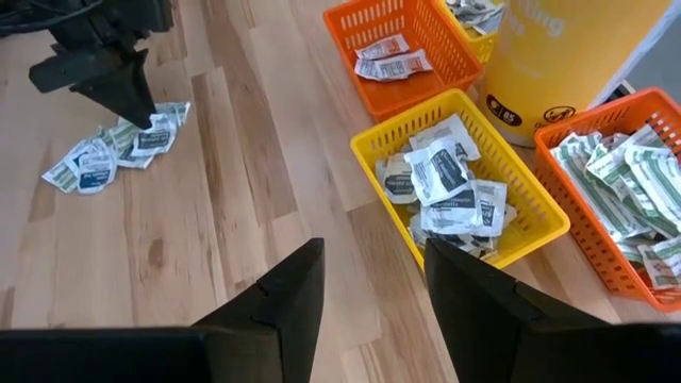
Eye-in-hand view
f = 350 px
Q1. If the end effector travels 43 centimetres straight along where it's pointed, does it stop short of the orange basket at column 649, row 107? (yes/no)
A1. No.

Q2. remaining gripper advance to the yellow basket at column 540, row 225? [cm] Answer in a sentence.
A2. Ignoring sideways offset, the yellow basket at column 540, row 225 is ahead of the fingertips along the tool axis by 15.4 centimetres.

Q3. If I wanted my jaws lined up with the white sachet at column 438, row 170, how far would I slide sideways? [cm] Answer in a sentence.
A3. The lateral move that lines the hand up with the white sachet at column 438, row 170 is 6.8 centimetres to the right.

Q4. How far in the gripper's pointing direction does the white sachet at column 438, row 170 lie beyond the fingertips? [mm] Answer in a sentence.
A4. Looking down the gripper's axis, the fingertips are behind the white sachet at column 438, row 170 by 185 millimetres.

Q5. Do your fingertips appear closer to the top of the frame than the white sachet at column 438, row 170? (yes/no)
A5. No.

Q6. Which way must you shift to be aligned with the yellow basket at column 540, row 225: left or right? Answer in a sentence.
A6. Relative to the end effector, the yellow basket at column 540, row 225 falls on the right.

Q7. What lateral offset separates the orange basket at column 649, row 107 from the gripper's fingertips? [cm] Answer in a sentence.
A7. The lateral offset of the orange basket at column 649, row 107 from the gripper fingertips is 24.5 centimetres to the right.

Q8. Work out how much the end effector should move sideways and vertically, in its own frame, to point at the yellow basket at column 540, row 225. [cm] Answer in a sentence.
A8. To line the gripper up with the yellow basket at column 540, row 225 in its own frame, it should move 14.6 centimetres to the right and 6.8 centimetres down.

